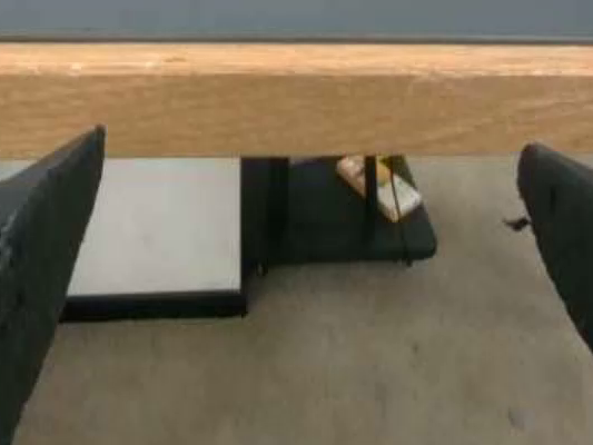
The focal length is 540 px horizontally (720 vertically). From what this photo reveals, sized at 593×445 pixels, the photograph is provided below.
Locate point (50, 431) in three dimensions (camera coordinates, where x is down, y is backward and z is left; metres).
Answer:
(0.274, -0.949, 0.434)

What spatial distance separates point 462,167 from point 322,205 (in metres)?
0.486

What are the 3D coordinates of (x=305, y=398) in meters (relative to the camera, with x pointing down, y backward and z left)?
(0.239, -1.016, -0.013)

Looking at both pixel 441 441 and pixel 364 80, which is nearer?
pixel 364 80

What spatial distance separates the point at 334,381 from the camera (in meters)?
1.043

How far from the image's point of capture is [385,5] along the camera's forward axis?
181 mm

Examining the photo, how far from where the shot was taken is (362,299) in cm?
117.8

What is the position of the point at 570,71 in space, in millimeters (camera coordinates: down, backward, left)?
(-34, -165, -82)

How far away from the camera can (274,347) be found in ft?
3.544

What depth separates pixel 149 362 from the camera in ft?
3.431

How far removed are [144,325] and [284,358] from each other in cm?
28.9

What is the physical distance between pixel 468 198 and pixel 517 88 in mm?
1350

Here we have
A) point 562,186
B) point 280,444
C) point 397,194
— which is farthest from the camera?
point 397,194

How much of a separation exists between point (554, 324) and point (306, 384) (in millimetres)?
547

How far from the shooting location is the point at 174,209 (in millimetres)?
1024

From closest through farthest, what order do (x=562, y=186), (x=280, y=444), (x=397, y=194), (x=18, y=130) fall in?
(x=562, y=186) < (x=18, y=130) < (x=280, y=444) < (x=397, y=194)

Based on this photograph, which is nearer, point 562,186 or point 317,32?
point 562,186

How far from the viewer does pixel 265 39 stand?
161mm

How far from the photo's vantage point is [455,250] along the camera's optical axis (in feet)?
4.295

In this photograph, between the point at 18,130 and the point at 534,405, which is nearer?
the point at 18,130

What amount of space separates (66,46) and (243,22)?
5.3 cm

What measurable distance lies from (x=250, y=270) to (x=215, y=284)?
0.099 m

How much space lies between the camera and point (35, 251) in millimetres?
93
